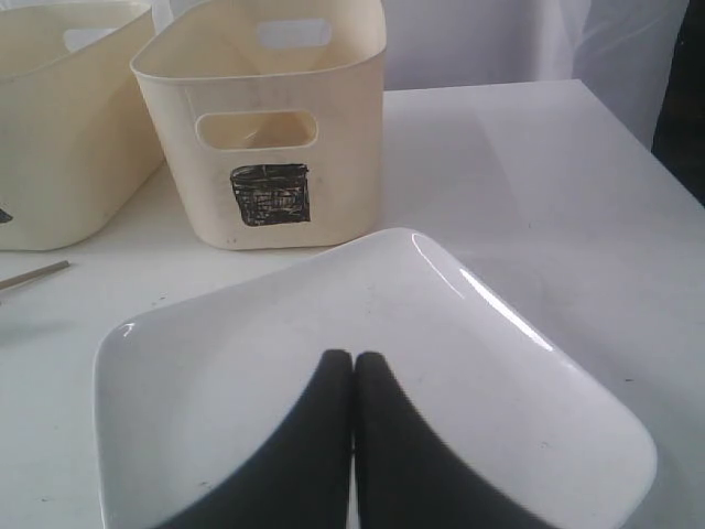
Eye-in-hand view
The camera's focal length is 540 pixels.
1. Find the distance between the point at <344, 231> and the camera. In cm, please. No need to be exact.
42 cm
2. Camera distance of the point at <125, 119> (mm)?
454 mm
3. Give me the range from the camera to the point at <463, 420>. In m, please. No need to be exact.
0.29 m
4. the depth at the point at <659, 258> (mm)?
398 mm
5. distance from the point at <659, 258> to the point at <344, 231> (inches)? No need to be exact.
9 in
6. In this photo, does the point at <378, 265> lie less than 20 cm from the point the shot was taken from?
no
